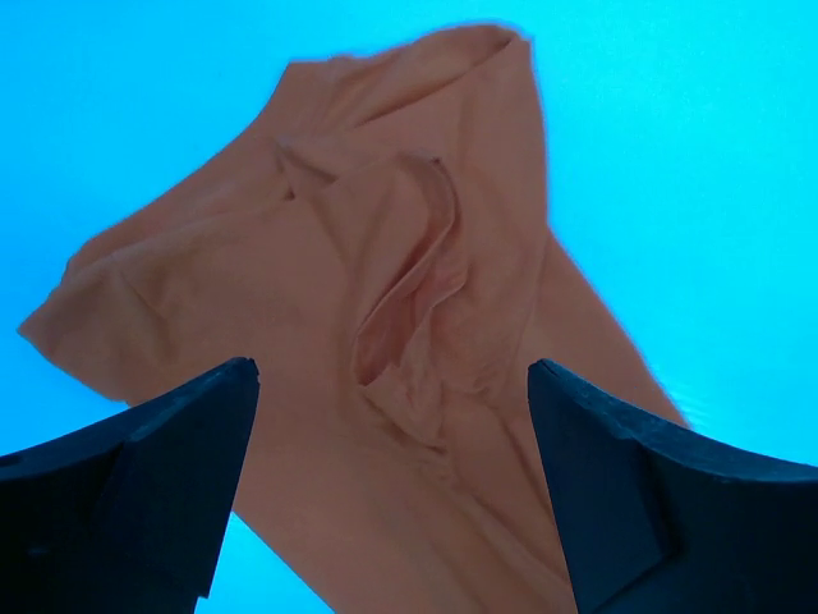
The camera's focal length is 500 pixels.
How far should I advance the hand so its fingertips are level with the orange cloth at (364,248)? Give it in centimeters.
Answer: The forward offset of the orange cloth at (364,248) from the gripper's fingertips along the tool axis is 12.0 cm.
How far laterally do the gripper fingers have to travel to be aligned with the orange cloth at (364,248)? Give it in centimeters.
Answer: The left/right displacement of the orange cloth at (364,248) relative to the tool tip is 2.0 cm left.
